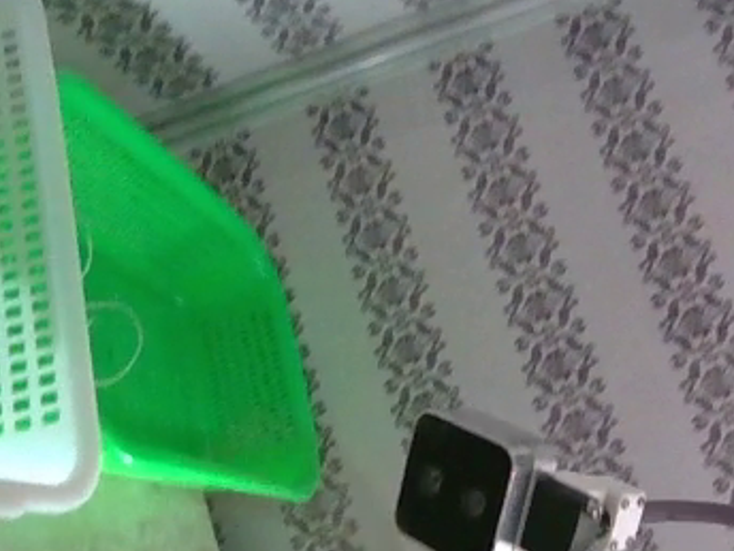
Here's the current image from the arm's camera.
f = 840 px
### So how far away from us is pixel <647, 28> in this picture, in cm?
The depth is 81.4 cm.

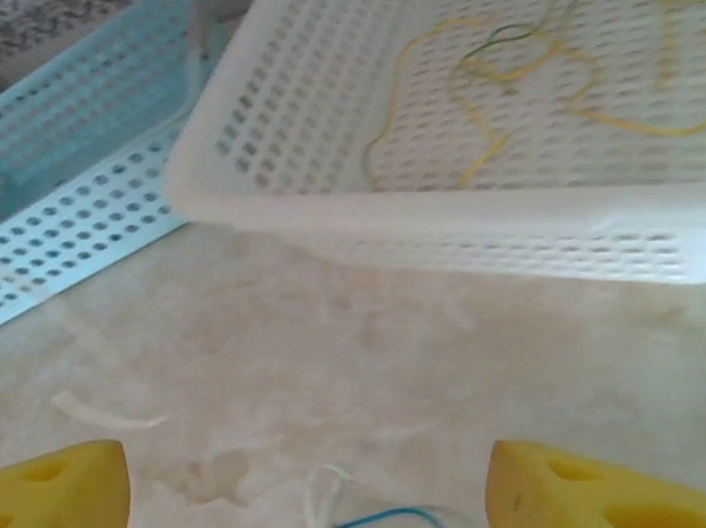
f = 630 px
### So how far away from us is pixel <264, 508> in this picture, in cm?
The depth is 29.4 cm.

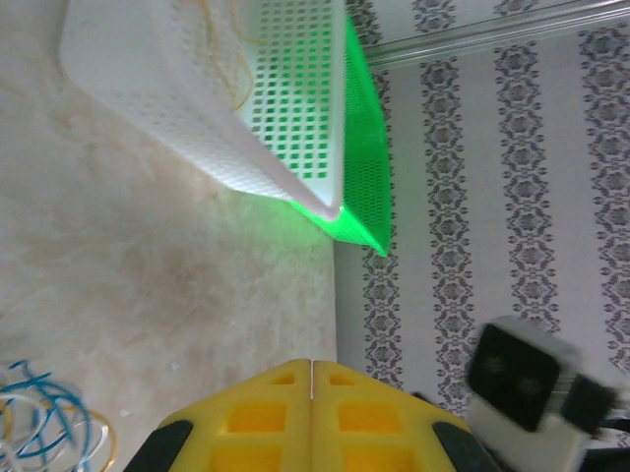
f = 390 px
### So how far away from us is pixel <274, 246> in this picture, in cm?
The depth is 47.6 cm.

